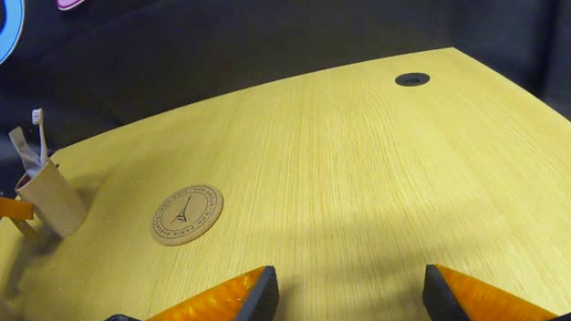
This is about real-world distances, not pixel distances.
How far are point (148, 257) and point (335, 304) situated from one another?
0.19 meters

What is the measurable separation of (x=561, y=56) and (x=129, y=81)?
0.85 meters

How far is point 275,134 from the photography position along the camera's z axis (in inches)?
14.89

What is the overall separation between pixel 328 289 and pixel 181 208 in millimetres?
195

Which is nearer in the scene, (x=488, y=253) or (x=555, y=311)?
(x=555, y=311)

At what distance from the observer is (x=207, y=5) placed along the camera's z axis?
42.1 centimetres

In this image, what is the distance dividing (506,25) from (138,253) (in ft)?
2.30

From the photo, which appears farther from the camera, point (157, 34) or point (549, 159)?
point (157, 34)

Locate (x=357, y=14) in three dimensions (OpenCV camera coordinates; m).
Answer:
(0.113, -0.284, 0.432)

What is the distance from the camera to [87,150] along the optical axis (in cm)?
59.2

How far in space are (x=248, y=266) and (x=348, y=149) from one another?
17.1cm

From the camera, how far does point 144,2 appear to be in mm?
400

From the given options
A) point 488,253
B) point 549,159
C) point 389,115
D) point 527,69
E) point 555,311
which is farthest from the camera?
point 527,69

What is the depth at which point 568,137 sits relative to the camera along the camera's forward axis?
19.3 centimetres

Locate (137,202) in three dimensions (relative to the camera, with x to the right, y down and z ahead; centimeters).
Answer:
(-19.3, 6.3, 34.2)

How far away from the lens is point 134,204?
0.34 m

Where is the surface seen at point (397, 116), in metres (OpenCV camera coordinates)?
(0.132, -0.060, 0.327)

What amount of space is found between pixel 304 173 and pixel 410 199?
0.11m

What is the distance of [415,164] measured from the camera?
0.825ft

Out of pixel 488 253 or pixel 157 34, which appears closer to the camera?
pixel 488 253

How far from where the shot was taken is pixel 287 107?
0.43 metres

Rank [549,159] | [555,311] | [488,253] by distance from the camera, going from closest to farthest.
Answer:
[555,311] → [488,253] → [549,159]

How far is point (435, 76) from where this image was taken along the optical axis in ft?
1.26
